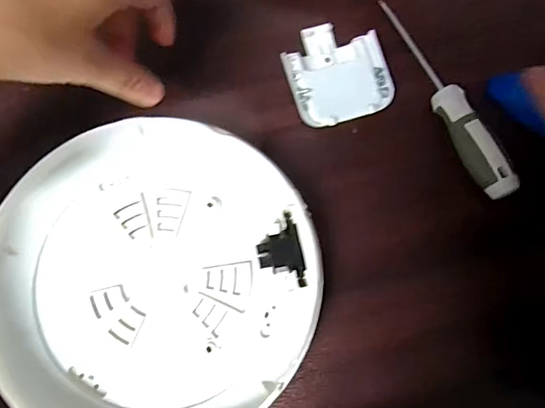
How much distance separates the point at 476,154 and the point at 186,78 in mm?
221

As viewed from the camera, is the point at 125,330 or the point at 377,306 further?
the point at 377,306

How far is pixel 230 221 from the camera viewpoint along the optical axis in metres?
0.295

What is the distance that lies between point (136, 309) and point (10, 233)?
9.3 centimetres

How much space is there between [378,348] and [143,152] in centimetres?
21.9

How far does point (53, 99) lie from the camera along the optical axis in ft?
1.142

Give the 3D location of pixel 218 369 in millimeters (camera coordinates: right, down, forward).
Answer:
(-34, 105, 272)

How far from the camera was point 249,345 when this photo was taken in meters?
0.281

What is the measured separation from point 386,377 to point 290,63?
0.240 meters

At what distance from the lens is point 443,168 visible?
325 millimetres

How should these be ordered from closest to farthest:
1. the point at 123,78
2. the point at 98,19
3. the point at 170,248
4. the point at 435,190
the point at 98,19 → the point at 123,78 → the point at 170,248 → the point at 435,190

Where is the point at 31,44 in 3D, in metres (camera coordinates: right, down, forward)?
(-0.100, -0.066, 0.182)

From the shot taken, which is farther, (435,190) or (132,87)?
(435,190)

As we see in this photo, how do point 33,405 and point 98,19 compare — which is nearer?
point 98,19

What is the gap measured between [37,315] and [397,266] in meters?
0.251

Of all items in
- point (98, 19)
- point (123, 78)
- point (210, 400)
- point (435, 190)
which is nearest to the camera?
point (98, 19)

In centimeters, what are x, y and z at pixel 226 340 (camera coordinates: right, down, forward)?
(-3.0, 8.9, 27.9)

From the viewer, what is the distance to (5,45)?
17.3cm

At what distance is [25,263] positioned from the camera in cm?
28.5

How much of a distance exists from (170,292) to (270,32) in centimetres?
22.2

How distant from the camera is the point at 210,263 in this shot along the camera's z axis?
291mm

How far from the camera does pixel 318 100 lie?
0.323 meters

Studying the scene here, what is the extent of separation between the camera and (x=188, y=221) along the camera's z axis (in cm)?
29.7
